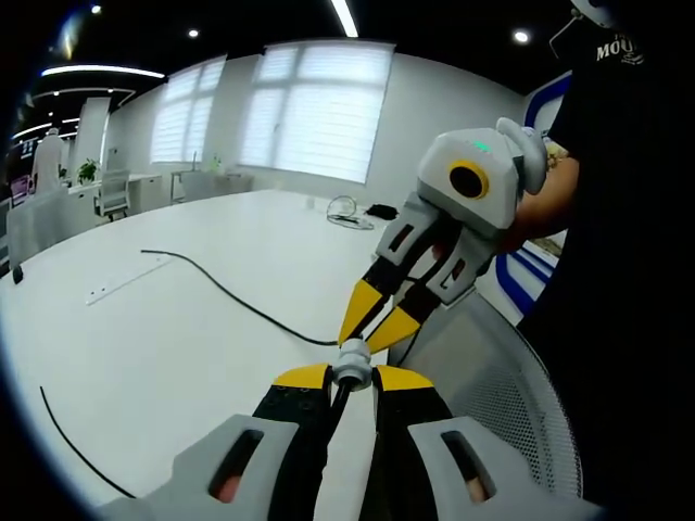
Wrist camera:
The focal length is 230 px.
Work out how far the gland @ (x=350, y=357) is from the surface at (x=351, y=371). Measure in m. 0.008
does the camera sit more than 0.3 m from the gland @ (x=350, y=357) No
Report the point-to-point distance between the surface at (x=469, y=371) and the surface at (x=257, y=306). Measure in m. 0.380
Depth reading at the surface at (x=469, y=371) in m? 0.240
